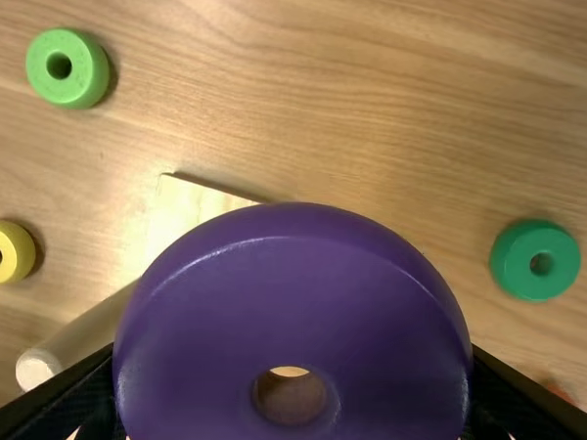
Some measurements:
Query: Camera distance of the point at (8, 237) in metres?
Result: 0.271
Query: Camera distance of the point at (442, 106) in metres?
Result: 0.263
Query: Camera distance of the point at (260, 80) in metres?
Result: 0.266
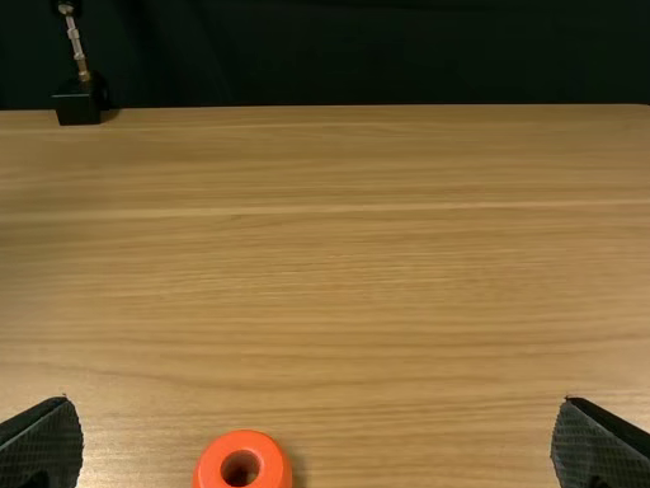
Query: Camera distance of the point at (602, 463) in metres?
Result: 0.079
Query: Camera distance of the point at (213, 306) in metres?
Result: 0.322
Query: Camera distance of the point at (342, 211) in metres?
Result: 0.415
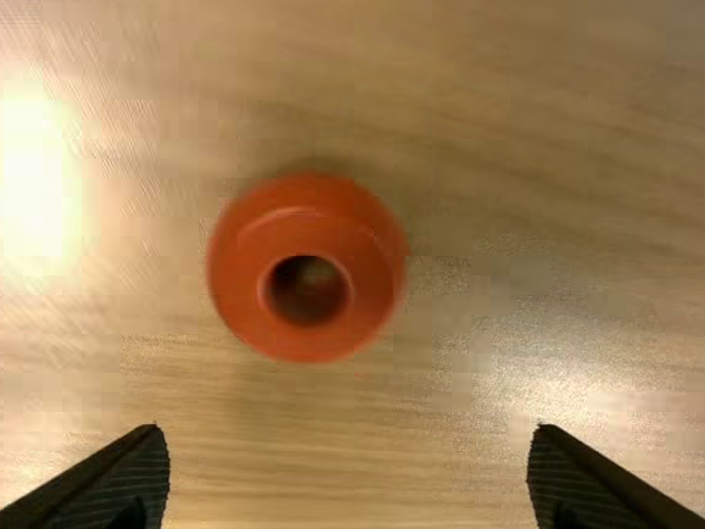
Query: Camera distance of the point at (598, 115) in metres?
Result: 0.115
Query: Camera distance of the point at (174, 68) in metres?
Result: 0.096
Query: Camera distance of the point at (90, 371) in metres?
Result: 0.123
